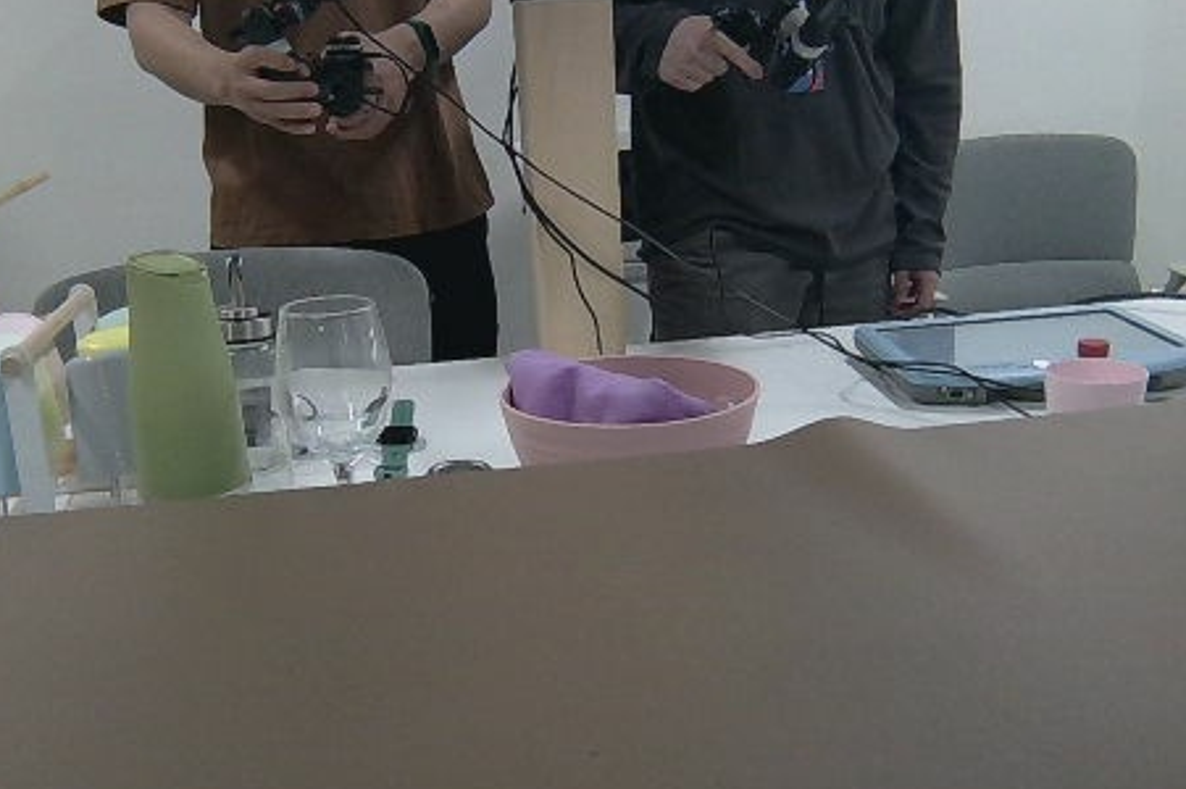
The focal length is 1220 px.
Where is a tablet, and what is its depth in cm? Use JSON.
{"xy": [1005, 348], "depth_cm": 124.3}
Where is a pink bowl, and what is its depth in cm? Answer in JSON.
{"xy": [543, 440], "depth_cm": 85.6}
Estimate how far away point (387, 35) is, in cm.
160.1
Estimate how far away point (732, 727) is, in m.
0.454
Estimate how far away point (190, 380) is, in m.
0.748
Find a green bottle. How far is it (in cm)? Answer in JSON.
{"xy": [185, 408], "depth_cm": 75.0}
